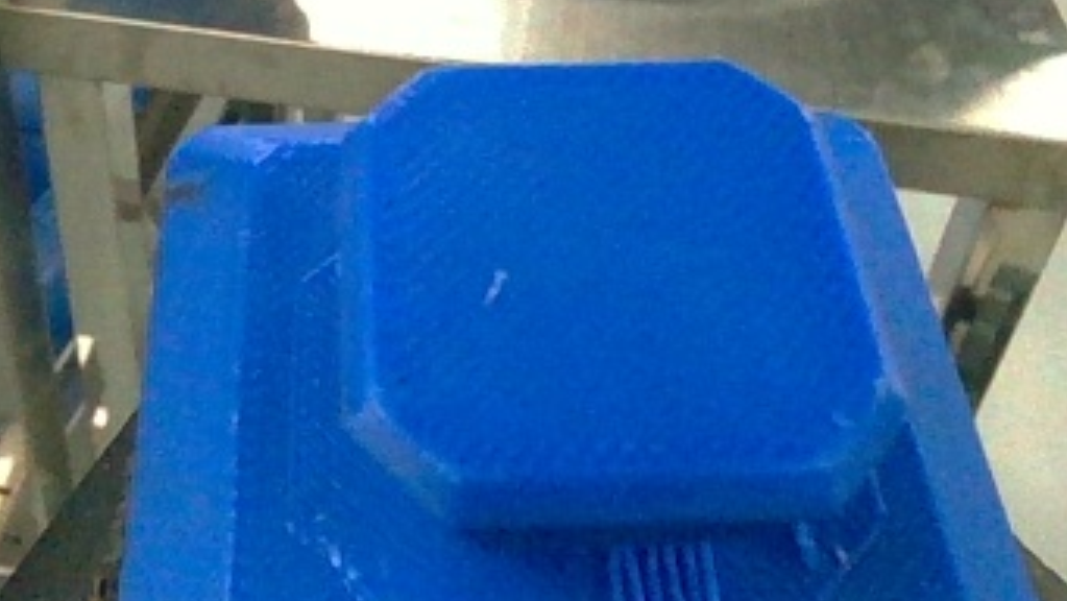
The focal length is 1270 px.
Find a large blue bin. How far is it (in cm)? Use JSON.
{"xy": [574, 539], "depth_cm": 6.2}
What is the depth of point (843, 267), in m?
0.066
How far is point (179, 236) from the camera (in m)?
0.073
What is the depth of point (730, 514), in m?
0.060
